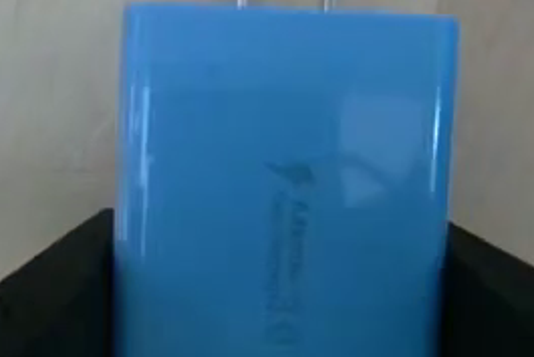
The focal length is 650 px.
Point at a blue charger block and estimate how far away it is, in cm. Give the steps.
Location: (287, 105)
Opposite edges: (117, 205), (445, 223)
Size in pixels = √((445 − 117)² + (223 − 205)²) = 328 px
Actual size ≈ 4.4 cm
Depth = focal length × actual size / size in pixels = 650 × 4.4 / 328 = 8.7 cm
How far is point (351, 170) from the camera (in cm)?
8.6
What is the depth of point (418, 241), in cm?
8.6
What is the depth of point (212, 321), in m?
0.086
